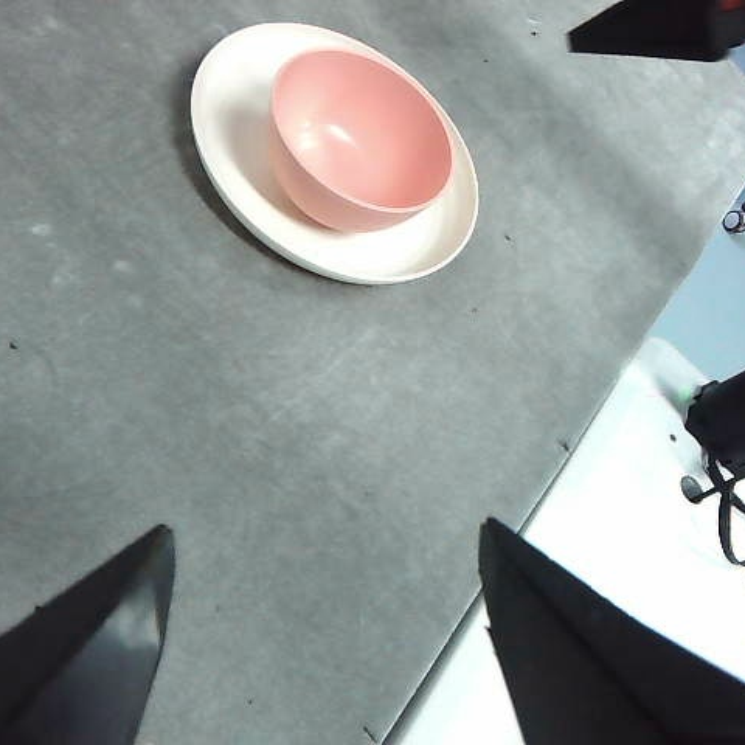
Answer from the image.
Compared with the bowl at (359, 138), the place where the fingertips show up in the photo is lower.
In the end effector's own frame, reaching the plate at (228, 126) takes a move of 6.5 cm left, 6.1 cm up and 37.2 cm forward.
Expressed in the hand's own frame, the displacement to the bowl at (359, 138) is 1.9 cm right, 5.3 cm up and 40.0 cm forward.
